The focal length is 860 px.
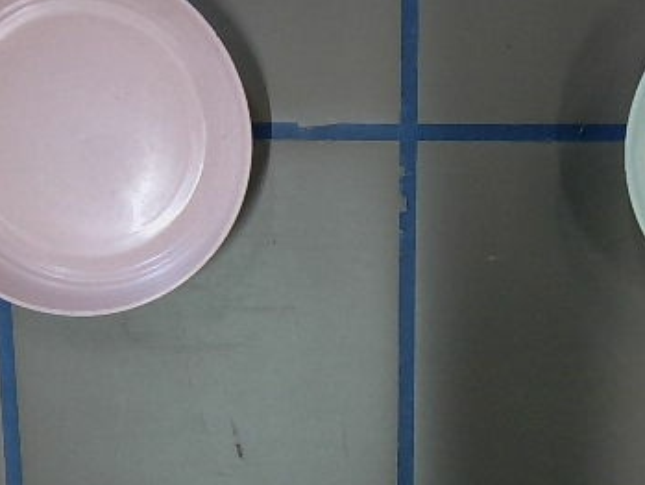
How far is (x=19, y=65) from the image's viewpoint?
20.19 inches

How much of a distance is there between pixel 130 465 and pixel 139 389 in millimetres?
49

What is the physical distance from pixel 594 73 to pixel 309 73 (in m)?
0.17

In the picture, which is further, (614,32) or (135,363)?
(135,363)

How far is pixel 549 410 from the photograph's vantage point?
0.52 meters

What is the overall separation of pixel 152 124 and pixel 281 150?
75 mm

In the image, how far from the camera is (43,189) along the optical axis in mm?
522

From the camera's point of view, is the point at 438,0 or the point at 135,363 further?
the point at 135,363

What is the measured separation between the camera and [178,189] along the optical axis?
516 mm

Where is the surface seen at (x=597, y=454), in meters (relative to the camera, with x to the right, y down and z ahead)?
(0.171, 0.132, 0.517)

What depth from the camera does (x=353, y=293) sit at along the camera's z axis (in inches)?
20.39

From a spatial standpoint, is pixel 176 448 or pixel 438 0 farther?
pixel 176 448

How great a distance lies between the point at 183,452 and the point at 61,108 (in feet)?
0.71

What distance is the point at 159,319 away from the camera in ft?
1.74

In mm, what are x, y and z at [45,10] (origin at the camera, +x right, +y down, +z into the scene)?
(-154, -130, 505)

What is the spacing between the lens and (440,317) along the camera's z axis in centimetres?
51.5

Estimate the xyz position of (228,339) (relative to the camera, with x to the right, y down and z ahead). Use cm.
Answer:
(-5.7, 5.9, 52.8)

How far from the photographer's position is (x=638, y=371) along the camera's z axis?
1.668ft

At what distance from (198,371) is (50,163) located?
0.15 m

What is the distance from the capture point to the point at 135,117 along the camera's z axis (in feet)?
1.68

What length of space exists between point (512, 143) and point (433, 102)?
5.2 centimetres
